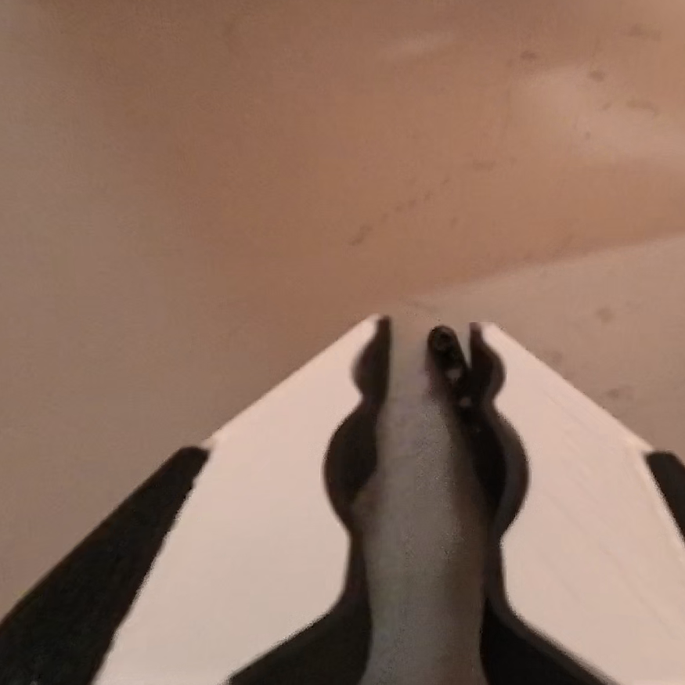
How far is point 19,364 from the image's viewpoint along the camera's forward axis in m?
0.18

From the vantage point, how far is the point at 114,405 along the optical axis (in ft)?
0.59

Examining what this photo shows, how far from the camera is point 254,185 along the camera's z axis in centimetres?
17.2

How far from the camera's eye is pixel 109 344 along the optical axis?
17.9cm

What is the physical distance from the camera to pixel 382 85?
0.17m

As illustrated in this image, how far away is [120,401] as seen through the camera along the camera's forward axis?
17.9cm

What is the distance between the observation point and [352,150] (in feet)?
0.55

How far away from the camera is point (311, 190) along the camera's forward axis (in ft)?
0.56

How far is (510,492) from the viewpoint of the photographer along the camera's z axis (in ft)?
0.30
